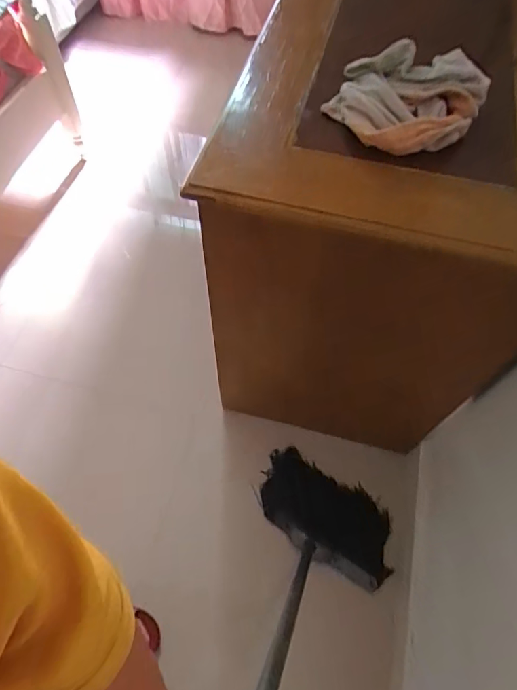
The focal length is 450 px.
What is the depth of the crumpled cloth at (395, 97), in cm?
57.4
